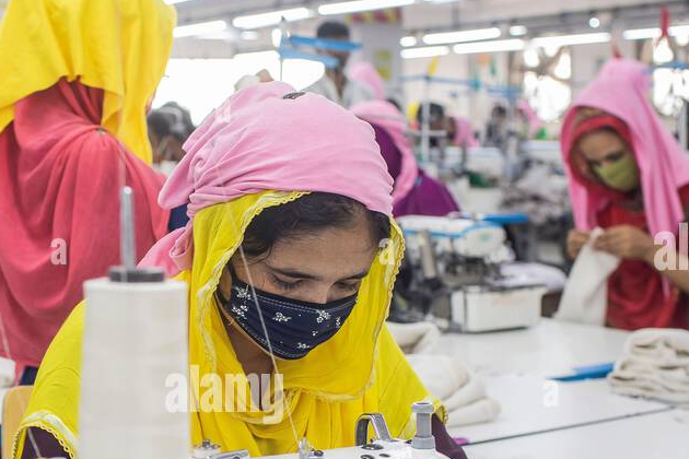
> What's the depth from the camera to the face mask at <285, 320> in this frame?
Roughly 6.4 ft from the viewpoint.
